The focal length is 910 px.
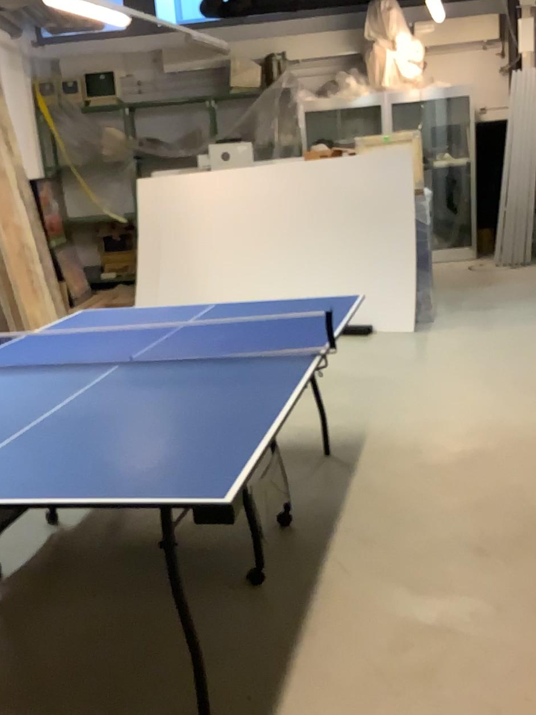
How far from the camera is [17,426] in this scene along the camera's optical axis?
262 centimetres

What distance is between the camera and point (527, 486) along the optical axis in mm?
3868

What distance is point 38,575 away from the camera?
340 cm

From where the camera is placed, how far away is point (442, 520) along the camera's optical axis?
3592mm

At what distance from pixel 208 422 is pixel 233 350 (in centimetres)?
78

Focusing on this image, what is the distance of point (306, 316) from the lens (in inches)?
135

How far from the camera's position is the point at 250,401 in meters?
2.64

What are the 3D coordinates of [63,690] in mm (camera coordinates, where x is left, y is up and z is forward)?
(594, -969, 2602)

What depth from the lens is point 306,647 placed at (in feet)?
8.95

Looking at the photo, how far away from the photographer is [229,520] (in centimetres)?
353

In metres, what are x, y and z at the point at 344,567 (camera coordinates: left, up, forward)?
(-0.27, -0.75, 3.24)

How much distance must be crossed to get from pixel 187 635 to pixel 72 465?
22.7 inches

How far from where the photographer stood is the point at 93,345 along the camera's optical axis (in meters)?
3.38

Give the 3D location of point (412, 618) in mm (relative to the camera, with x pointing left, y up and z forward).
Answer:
(-457, -822, 2852)
